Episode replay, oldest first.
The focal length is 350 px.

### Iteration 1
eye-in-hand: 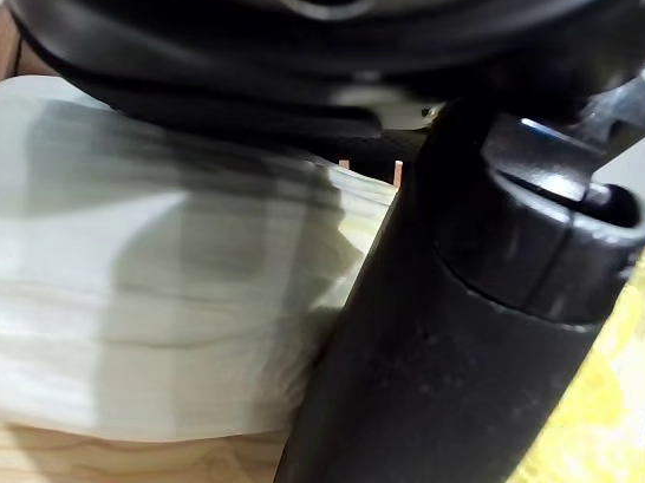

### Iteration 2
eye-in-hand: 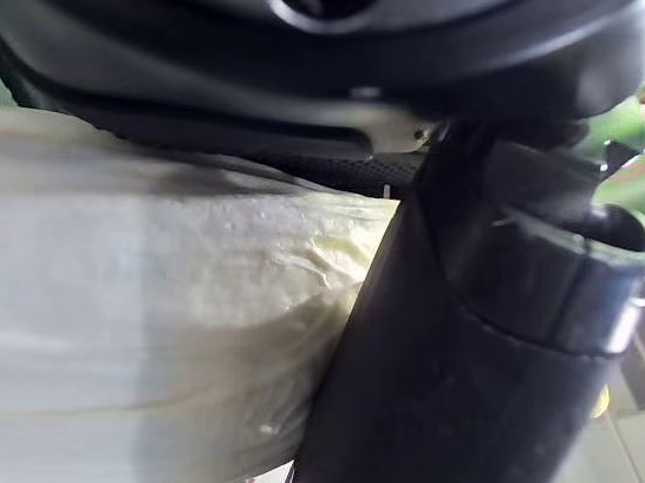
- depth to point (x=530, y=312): 4.5 cm
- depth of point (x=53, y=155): 7.3 cm
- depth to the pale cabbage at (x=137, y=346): 6.9 cm
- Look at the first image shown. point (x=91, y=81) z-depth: 7.1 cm
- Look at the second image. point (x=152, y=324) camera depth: 7.0 cm
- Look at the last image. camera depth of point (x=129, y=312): 7.0 cm
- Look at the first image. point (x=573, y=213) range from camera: 4.3 cm
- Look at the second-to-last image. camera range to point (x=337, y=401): 5.8 cm
